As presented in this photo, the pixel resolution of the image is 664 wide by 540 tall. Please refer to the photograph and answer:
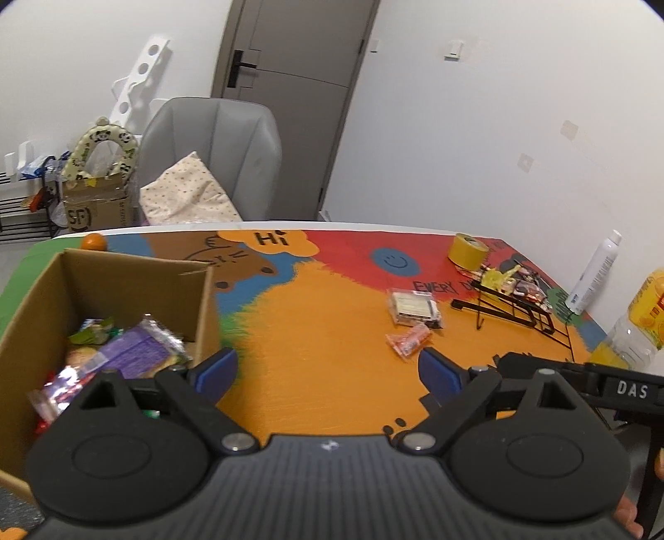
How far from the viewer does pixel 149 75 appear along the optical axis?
119.8 centimetres

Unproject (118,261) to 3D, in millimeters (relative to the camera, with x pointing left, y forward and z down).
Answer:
(182, 224, -15)

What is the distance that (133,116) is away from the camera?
4.256 feet

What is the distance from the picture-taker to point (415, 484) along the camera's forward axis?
0.05m

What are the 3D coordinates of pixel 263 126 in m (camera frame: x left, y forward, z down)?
(0.213, 0.908, -0.494)

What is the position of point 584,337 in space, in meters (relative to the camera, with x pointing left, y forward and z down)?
(-0.582, 0.516, 0.137)

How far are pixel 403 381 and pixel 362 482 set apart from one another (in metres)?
0.30

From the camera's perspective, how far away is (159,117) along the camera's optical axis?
0.79m

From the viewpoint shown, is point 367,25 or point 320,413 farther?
point 367,25

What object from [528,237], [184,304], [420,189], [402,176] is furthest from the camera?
[402,176]

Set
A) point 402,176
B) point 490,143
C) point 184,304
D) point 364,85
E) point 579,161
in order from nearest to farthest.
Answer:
point 184,304
point 579,161
point 490,143
point 402,176
point 364,85

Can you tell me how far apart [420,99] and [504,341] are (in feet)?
4.09

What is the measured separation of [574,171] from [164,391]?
1.02 metres

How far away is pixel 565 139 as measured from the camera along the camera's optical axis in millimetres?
662

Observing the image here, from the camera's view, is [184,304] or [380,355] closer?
[184,304]

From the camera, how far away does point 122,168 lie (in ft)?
4.11

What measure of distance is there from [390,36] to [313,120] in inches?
29.65

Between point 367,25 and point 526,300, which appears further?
point 367,25

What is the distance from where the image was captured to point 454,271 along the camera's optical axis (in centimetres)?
58.6

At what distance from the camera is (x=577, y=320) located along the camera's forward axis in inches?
22.57

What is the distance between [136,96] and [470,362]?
1850 mm

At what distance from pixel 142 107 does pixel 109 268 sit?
5.514 feet

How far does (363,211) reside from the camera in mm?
1745
